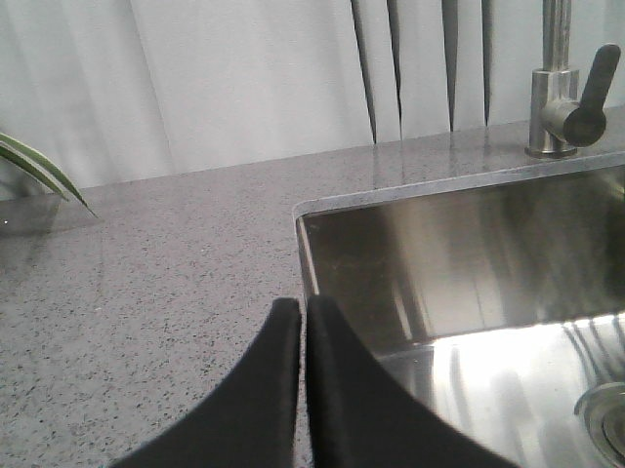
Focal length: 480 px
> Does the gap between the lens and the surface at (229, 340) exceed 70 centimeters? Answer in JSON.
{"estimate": false}
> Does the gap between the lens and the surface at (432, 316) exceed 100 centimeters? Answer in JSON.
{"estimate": false}
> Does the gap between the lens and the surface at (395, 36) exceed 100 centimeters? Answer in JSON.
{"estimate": false}
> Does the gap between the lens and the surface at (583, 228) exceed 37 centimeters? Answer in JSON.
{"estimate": true}
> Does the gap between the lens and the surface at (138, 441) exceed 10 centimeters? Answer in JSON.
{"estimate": true}
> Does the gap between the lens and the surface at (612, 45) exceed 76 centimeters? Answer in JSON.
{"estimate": false}
